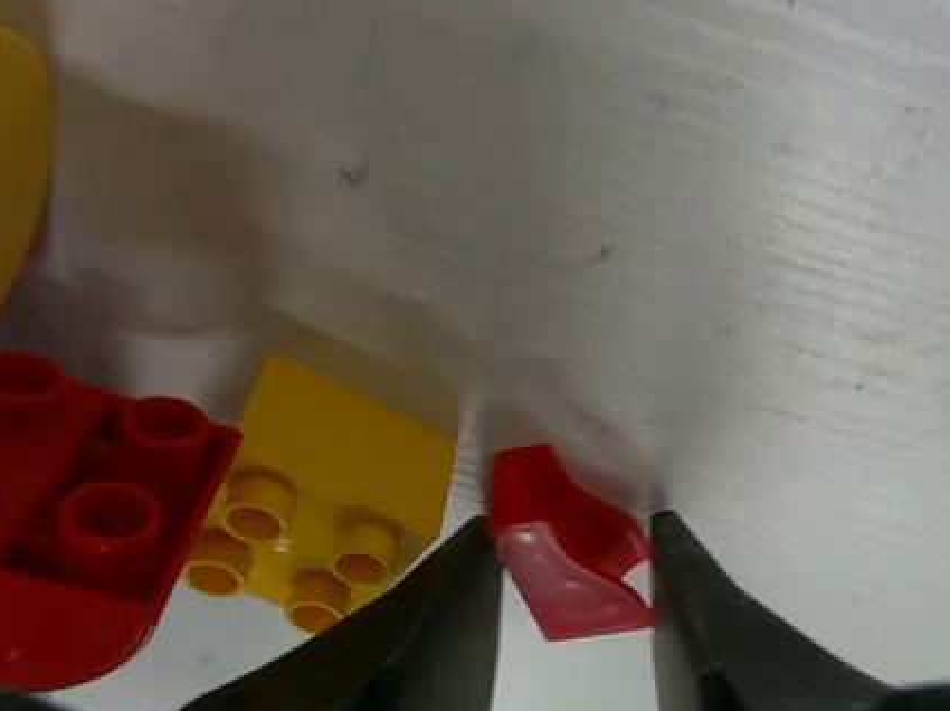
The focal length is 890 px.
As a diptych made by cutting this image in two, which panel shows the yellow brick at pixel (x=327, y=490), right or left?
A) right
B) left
B) left
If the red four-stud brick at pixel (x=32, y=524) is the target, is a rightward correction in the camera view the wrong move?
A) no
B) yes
B) yes
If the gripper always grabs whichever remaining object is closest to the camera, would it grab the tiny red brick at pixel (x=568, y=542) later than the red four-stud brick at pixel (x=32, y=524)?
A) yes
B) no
A) yes
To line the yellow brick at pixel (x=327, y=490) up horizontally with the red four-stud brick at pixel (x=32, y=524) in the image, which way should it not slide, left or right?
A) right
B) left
A) right
